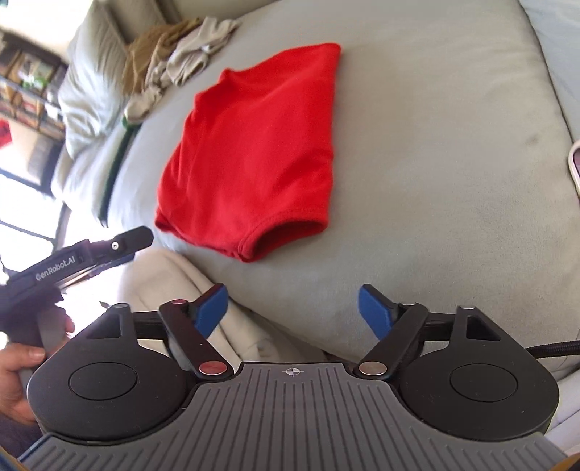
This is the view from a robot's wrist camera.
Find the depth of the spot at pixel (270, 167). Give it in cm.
22.8
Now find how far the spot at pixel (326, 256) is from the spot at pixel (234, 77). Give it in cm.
28.2
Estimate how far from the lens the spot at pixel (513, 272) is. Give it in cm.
13.7
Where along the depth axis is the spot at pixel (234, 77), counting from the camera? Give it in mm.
326
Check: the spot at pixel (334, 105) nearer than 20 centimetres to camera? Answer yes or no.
no
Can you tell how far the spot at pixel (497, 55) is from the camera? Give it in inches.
7.2
